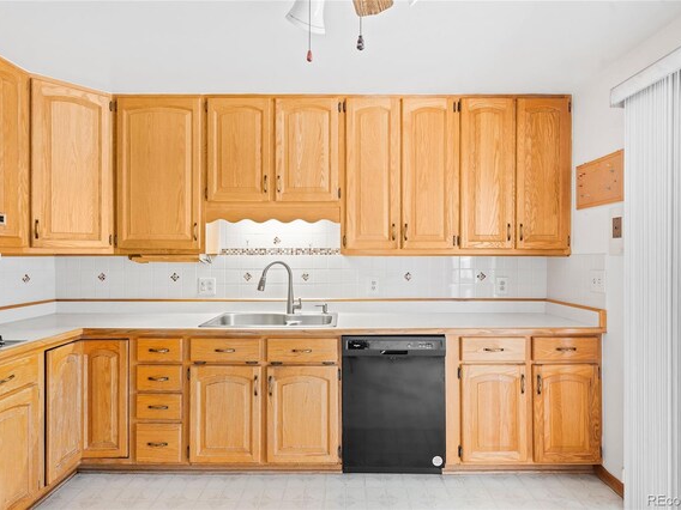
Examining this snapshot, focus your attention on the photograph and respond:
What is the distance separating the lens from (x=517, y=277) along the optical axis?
3.55 m

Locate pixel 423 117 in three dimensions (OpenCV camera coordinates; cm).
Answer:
(55, -90, 321)

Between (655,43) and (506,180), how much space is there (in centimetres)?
108

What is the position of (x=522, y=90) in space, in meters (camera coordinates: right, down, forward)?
(1.17, -1.07, 3.15)

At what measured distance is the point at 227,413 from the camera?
2.88 metres

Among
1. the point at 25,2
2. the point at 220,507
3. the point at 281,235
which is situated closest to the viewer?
the point at 25,2

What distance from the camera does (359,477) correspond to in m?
2.88

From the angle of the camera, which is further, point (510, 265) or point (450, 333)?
point (510, 265)

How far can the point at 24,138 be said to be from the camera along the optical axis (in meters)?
2.78

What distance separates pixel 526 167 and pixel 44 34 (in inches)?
111

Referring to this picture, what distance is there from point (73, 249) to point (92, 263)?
1.95ft

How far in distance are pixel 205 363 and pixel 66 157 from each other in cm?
152

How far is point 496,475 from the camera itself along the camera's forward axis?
2.93 metres

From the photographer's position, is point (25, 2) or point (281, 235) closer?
point (25, 2)

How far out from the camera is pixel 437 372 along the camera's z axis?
287 centimetres

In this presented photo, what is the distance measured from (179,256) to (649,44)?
9.61ft

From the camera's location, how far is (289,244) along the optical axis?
353 cm

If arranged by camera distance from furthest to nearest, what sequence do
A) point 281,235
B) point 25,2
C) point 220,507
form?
point 281,235, point 220,507, point 25,2

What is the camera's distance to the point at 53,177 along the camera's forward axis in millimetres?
2920

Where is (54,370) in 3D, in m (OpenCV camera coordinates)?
(-1.54, 0.62, 2.62)

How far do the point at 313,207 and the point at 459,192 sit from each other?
97cm

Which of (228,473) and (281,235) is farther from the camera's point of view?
(281,235)

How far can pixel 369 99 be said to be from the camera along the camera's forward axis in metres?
3.20
